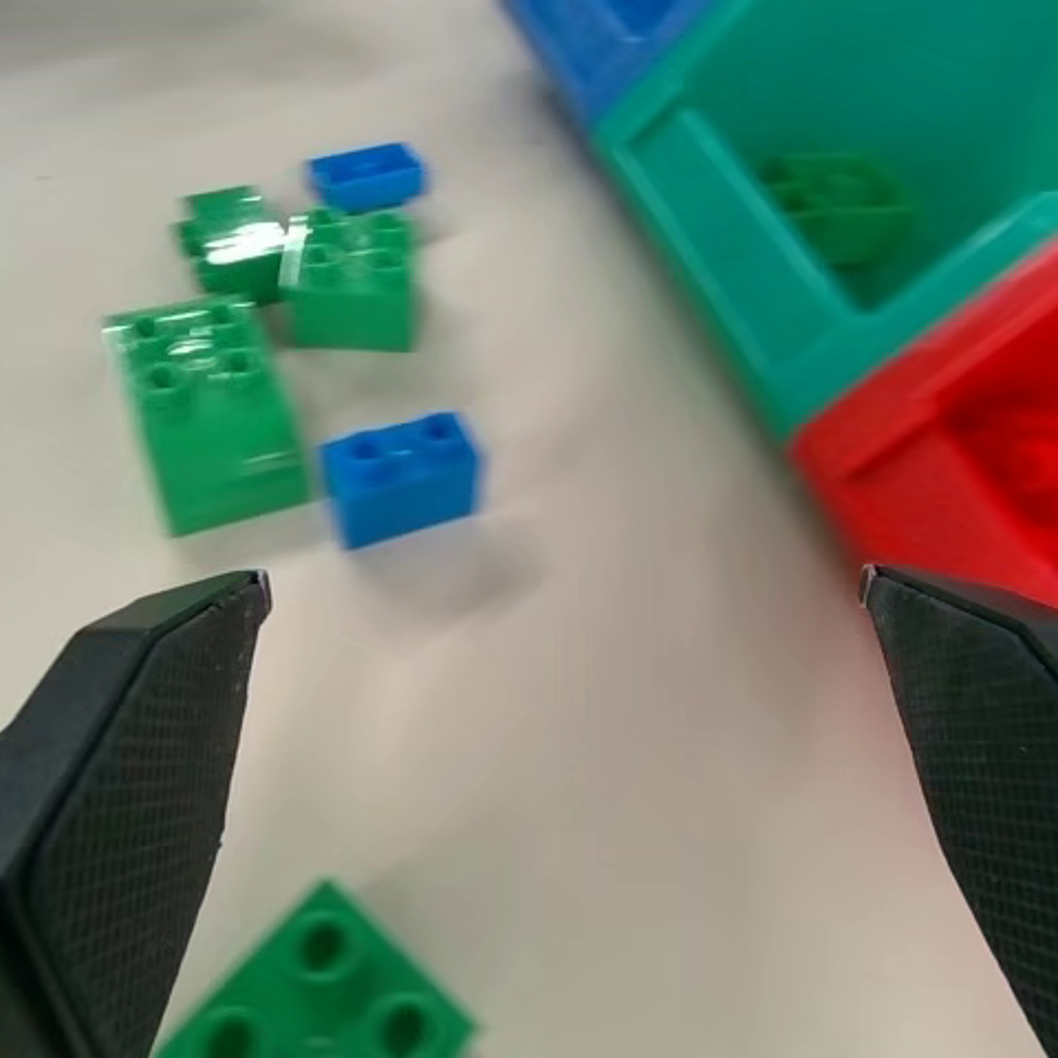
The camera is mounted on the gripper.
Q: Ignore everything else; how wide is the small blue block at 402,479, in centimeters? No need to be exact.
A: about 3 cm
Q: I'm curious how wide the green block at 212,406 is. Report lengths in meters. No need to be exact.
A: about 0.03 m
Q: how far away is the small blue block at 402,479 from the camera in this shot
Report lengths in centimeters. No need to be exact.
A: about 18 cm
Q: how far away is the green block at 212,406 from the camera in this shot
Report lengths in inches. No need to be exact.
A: about 7 in
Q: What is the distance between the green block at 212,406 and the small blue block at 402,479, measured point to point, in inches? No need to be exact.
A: about 2 in
